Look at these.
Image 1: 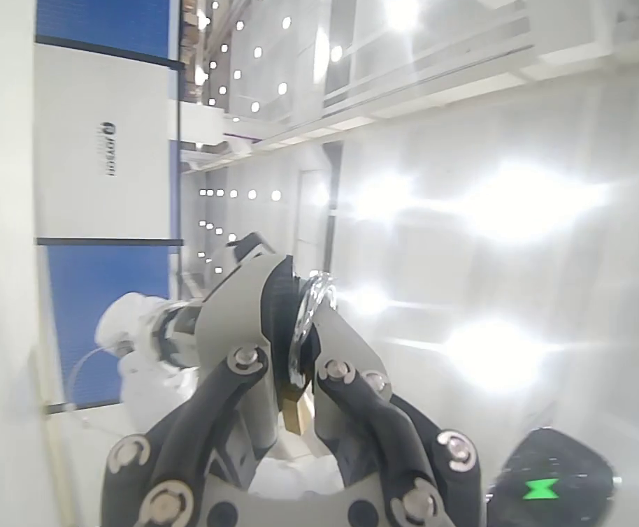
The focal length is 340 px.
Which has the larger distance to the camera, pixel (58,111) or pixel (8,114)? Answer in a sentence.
Comparing pixel (8,114) and pixel (58,111), the more distant object is pixel (58,111).
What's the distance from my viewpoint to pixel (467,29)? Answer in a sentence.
The estimated depth of pixel (467,29) from the camera is 4.09 m.
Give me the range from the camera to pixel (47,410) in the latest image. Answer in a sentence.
In camera coordinates, pixel (47,410) in the latest image has a depth of 2.61 m.
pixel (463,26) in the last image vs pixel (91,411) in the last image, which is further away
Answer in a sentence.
For pixel (463,26) in the last image versus pixel (91,411) in the last image, the deeper object is pixel (463,26) in the last image.
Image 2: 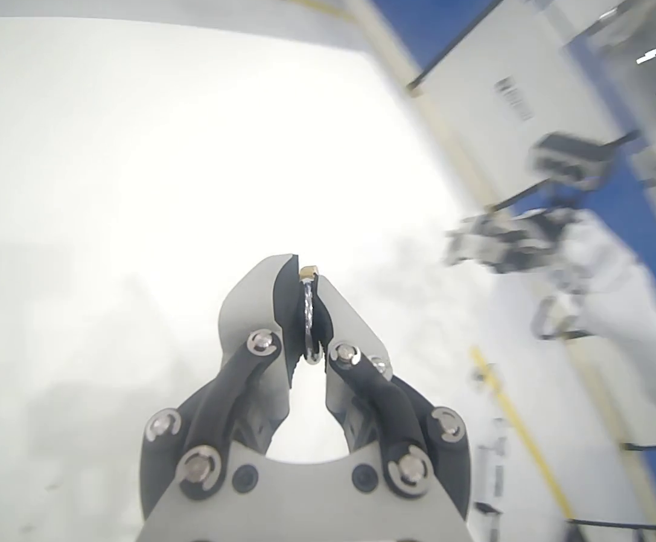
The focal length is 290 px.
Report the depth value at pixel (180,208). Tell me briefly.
The distance between the lens and pixel (180,208) is 0.25 m.
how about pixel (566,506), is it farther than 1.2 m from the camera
Yes.
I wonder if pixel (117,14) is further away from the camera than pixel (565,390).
No.
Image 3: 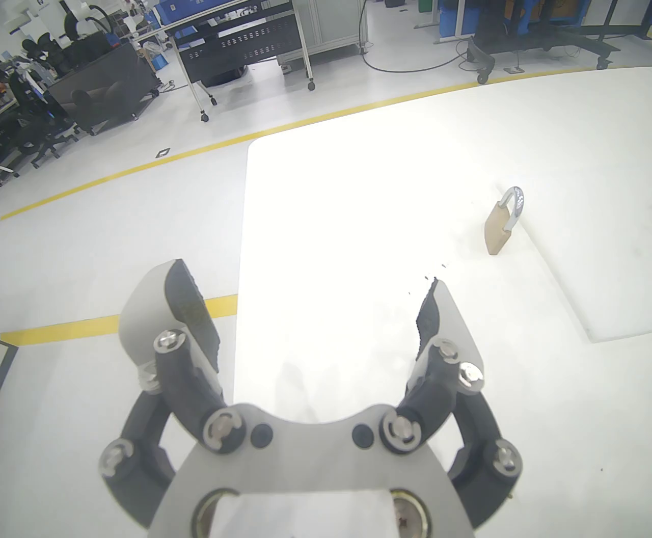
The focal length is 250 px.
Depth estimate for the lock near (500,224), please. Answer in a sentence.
Measured from the camera, the lock near (500,224) is 0.24 m away.
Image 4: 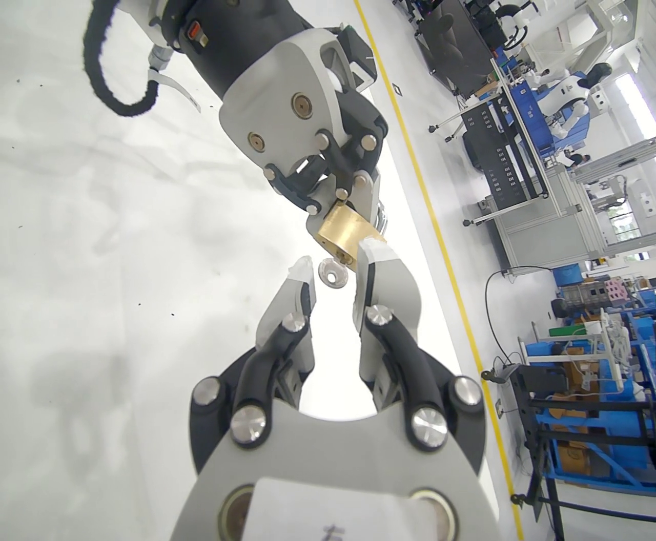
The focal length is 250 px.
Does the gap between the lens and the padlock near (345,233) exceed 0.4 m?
No.
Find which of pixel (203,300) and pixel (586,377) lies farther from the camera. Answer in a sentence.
Of pixel (203,300) and pixel (586,377), the one farther from the camera is pixel (586,377).
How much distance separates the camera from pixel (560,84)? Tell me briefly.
The depth at pixel (560,84) is 2.29 m.
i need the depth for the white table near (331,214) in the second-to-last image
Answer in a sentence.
The distance from the camera to the white table near (331,214) in the second-to-last image is 0.33 m.
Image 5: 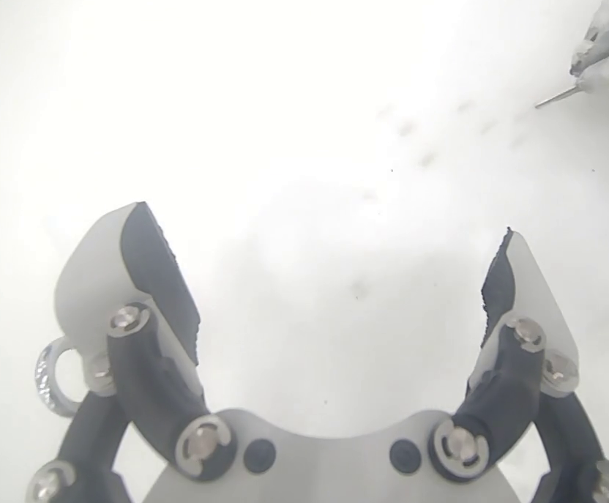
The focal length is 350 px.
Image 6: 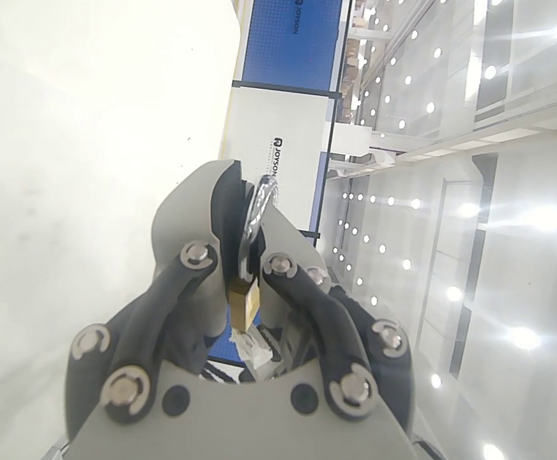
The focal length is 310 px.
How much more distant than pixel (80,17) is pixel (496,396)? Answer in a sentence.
Behind pixel (80,17), at a greater camera distance, sits pixel (496,396), by 3.94 m.
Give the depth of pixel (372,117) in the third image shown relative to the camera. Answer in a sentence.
Measured from the camera, pixel (372,117) in the third image shown is 0.43 m away.
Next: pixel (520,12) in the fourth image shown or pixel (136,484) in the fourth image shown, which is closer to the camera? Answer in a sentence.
Between pixel (520,12) in the fourth image shown and pixel (136,484) in the fourth image shown, the lens is nearest to pixel (136,484) in the fourth image shown.
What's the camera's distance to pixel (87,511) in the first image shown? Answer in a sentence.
Pixel (87,511) in the first image shown has a depth from the camera of 3.25 m.
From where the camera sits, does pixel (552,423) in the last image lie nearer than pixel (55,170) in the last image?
No.
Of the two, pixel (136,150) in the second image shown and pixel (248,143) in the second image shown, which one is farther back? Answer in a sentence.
Ranking pixel (136,150) in the second image shown and pixel (248,143) in the second image shown by depth, the farther comes out as pixel (248,143) in the second image shown.
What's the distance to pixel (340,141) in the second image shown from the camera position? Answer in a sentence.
Along the camera's viewing axis, pixel (340,141) in the second image shown is 0.45 m out.
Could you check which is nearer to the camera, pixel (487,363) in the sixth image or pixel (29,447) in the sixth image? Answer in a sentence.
Comparing pixel (487,363) in the sixth image and pixel (29,447) in the sixth image, the smaller distance from the camera belongs to pixel (29,447) in the sixth image.
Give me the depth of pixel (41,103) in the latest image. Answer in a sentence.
Pixel (41,103) in the latest image is at a depth of 0.17 m.
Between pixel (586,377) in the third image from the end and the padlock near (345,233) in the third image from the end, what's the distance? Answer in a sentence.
The distance separating pixel (586,377) in the third image from the end and the padlock near (345,233) in the third image from the end is roughly 3.17 m.
